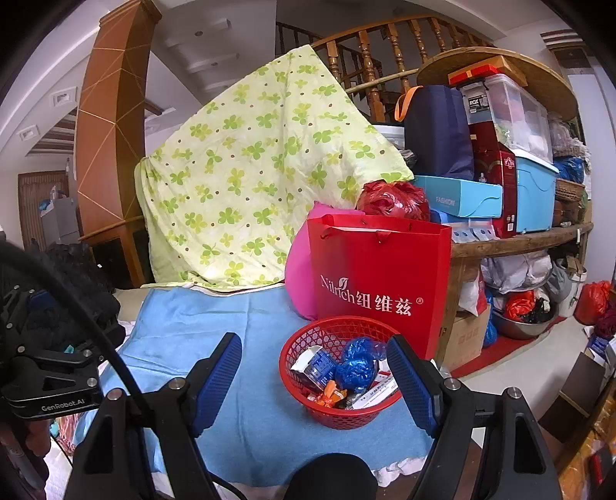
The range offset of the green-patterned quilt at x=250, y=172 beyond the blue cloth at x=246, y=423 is 77.7 cm.
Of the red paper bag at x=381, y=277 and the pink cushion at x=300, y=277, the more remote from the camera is the pink cushion.
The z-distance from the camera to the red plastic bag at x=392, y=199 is 58.7 cm.
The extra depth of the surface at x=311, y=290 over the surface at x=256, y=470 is 42.2 cm.
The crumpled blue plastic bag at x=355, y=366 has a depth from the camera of 37.1 cm.
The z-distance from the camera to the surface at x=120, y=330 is 13.8 cm.
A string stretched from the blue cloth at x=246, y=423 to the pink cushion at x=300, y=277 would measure 47.4 cm.
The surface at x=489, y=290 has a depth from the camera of 99.7 cm.
